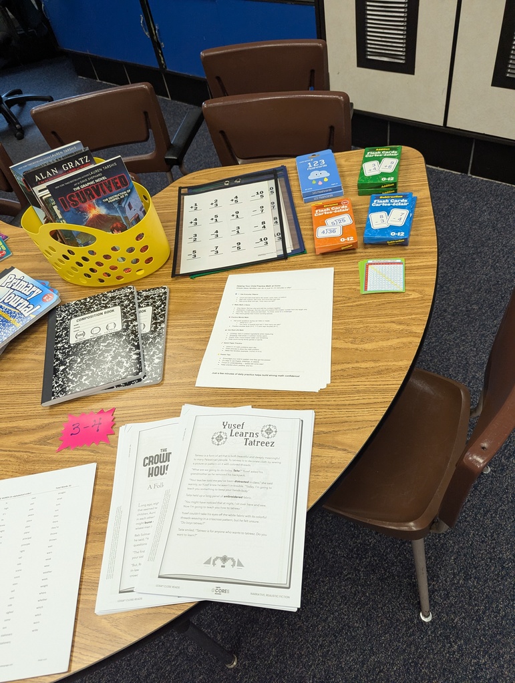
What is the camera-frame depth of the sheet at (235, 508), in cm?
69.6
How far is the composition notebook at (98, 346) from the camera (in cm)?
92.3
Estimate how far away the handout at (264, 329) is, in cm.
88.7
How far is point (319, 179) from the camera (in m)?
1.119
